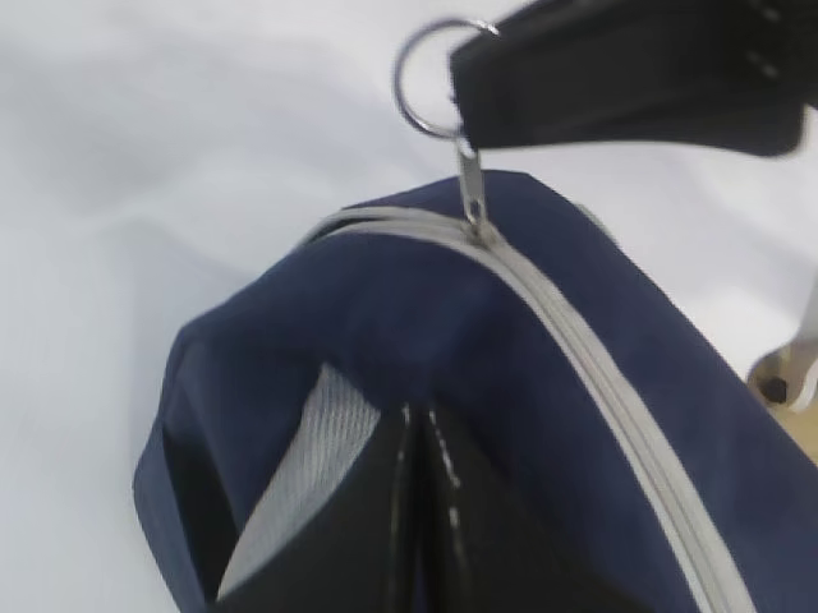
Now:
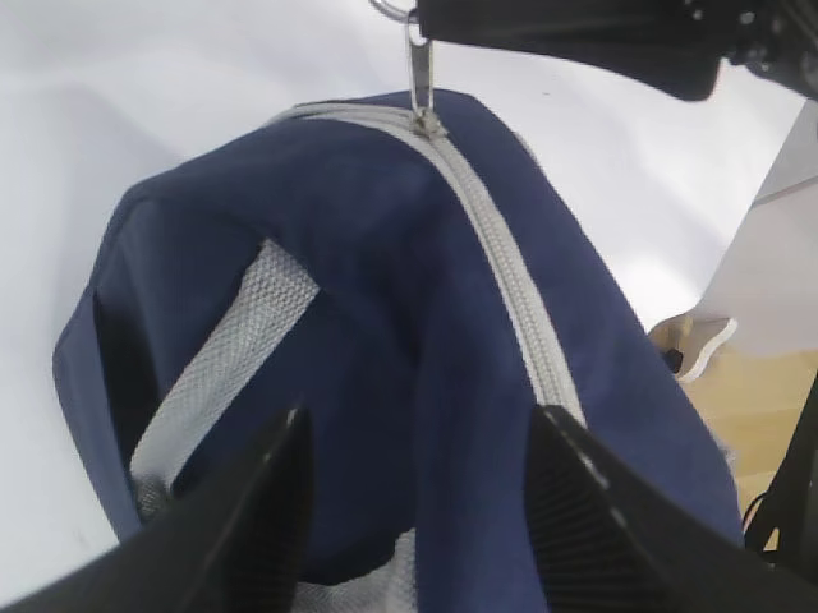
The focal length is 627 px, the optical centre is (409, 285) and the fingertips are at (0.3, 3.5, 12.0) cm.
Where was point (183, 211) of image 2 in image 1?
[234, 347]
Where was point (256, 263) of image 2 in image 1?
[315, 390]
